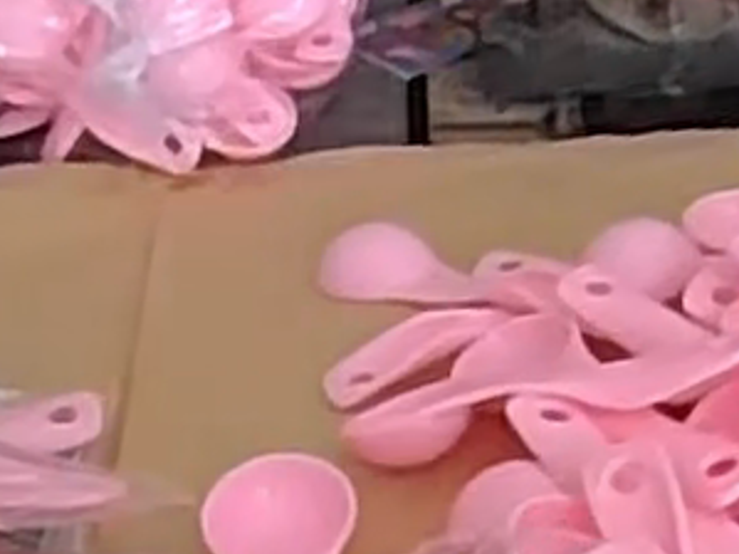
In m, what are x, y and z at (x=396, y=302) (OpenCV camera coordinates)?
(0.008, 0.008, 0.500)

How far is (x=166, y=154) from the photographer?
59.0 centimetres

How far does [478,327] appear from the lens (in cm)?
47.3

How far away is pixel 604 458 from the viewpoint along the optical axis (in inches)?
15.38

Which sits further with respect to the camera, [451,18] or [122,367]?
[451,18]

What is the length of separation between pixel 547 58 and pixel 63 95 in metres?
0.173

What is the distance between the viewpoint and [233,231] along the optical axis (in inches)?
21.75

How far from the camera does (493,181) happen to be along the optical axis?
1.851 feet

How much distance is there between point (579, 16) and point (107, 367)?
228mm

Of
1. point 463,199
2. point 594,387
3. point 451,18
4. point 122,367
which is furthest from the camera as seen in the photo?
point 451,18

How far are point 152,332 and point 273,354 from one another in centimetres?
3.9

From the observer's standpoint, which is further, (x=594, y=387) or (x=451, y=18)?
(x=451, y=18)

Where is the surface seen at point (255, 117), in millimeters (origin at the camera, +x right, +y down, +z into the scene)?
(-40, -56, 595)

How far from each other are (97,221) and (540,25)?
0.179 meters

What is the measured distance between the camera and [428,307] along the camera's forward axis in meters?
0.496

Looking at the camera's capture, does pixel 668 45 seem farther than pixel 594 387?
Yes

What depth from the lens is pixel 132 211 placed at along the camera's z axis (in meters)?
0.567

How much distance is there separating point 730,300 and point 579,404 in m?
0.059

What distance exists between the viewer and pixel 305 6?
1.965 ft

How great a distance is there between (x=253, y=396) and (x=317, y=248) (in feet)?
0.240

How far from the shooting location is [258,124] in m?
0.595

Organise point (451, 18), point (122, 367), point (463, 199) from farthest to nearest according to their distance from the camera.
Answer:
point (451, 18) → point (463, 199) → point (122, 367)

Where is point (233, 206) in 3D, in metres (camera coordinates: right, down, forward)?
(-0.045, -0.023, 0.565)
